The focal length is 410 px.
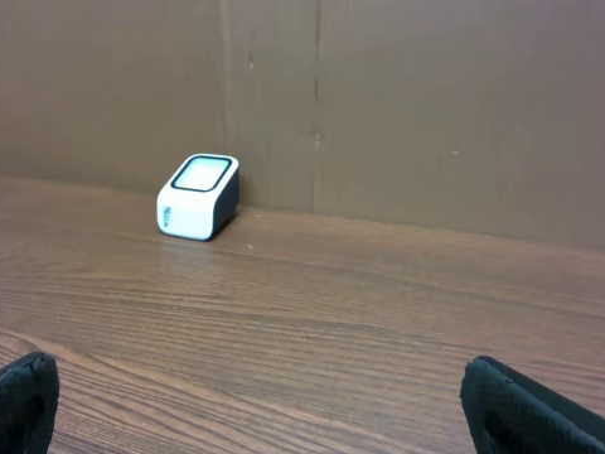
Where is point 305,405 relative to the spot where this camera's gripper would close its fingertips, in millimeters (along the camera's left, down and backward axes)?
(-10, 104, -223)

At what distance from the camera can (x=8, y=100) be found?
78.1 cm

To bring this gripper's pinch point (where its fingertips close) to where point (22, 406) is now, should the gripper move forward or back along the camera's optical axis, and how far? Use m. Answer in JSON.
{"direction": "back", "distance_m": 0.019}

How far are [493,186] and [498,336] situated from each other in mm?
248

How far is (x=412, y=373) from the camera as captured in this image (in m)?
0.353

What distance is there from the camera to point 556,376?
0.357 metres

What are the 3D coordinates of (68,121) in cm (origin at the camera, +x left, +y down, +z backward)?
(44.9, -20.2, -74.8)

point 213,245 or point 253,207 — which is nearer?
point 213,245

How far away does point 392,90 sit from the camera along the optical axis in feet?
1.837

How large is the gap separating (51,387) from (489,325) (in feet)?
1.344

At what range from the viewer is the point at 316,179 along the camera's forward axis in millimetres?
640

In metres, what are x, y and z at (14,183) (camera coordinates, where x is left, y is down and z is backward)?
(0.572, -0.086, -0.764)

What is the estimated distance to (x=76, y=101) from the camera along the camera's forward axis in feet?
2.368

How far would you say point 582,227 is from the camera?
0.570 metres

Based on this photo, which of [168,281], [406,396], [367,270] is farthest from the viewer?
[367,270]

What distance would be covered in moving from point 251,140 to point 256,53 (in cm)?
12.9

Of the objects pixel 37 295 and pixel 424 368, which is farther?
pixel 37 295

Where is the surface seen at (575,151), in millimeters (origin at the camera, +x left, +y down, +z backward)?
(-340, -94, -536)

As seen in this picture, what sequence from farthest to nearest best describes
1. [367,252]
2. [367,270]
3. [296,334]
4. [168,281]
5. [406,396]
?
[367,252], [367,270], [168,281], [296,334], [406,396]

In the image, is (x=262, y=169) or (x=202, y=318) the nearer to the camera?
(x=202, y=318)

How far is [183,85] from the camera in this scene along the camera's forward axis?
639 mm

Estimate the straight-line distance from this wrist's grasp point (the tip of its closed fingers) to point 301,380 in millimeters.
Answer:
262

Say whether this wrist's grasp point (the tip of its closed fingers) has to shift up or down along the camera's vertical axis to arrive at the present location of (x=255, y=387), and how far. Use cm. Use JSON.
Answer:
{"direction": "down", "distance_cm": 9.6}

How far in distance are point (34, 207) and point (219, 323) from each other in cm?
47.2

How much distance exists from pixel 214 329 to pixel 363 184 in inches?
13.13

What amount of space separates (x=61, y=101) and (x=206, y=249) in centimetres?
46.4

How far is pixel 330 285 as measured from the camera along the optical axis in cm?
47.0
